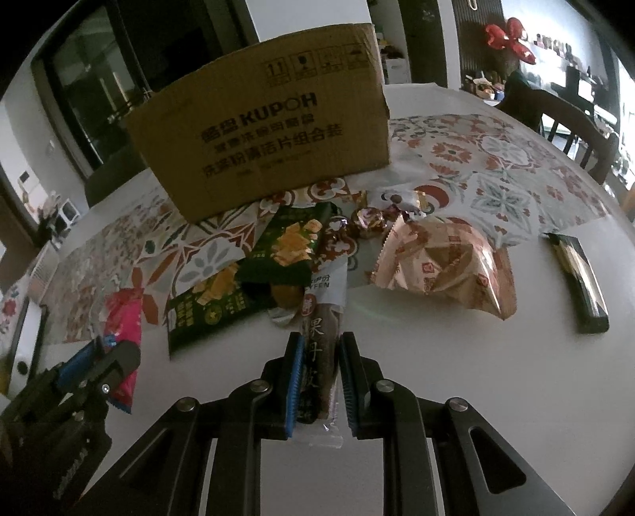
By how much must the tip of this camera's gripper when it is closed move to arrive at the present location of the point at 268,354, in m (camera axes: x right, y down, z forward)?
(-0.033, 0.013, 0.011)

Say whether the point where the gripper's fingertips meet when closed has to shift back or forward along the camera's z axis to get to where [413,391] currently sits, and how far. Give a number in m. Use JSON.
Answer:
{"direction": "back", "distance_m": 0.020}

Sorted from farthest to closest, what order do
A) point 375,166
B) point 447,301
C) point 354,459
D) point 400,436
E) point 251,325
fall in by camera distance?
point 375,166
point 251,325
point 447,301
point 354,459
point 400,436

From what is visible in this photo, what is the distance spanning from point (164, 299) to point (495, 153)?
1.320ft

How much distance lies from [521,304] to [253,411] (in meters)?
0.160

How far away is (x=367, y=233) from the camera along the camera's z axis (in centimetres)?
17.1

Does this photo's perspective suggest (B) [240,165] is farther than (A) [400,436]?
Yes

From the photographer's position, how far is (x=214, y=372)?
139 mm

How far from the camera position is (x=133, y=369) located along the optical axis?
10.3cm

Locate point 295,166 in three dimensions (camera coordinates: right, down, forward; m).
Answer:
(-0.024, -0.101, 0.215)

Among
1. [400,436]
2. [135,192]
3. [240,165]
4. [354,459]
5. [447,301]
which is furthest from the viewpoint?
[135,192]

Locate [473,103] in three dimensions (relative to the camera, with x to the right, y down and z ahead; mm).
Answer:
(320, -358, 346)

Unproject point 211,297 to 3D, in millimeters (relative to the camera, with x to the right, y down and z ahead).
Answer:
(-78, 17, 161)

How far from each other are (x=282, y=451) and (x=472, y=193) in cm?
24.4

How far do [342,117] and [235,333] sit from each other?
0.192 metres

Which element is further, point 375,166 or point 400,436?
point 375,166

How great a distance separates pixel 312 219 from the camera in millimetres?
175

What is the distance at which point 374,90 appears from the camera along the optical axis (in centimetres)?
16.1

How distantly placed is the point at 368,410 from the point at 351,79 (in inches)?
8.53

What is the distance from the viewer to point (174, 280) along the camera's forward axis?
0.202m

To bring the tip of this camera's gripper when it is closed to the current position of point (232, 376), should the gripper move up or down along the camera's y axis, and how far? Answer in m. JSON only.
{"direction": "down", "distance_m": 0.027}

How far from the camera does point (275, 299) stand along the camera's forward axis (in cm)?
15.5

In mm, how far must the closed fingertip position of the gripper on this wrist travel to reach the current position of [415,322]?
54

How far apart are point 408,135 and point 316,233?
8.95 inches

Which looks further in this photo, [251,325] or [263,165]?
[263,165]

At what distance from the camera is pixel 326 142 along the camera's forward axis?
0.652 feet

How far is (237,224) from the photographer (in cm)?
22.7
